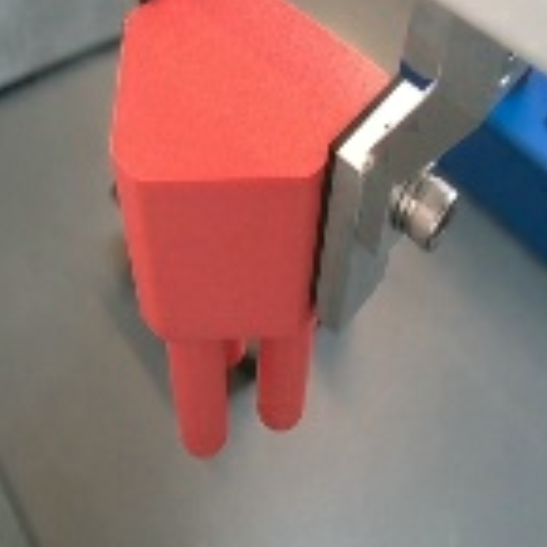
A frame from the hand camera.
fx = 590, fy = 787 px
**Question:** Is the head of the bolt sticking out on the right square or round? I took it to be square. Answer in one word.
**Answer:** Round

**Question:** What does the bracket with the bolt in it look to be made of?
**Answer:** It looks to be made of shiny, silvery metal.

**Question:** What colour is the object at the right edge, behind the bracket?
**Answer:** Bright blue

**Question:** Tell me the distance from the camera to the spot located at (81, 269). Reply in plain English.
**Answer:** It's roughly 37.1 cm from the lens.

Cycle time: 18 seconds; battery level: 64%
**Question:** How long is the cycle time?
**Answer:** The cycle time is 18 seconds.

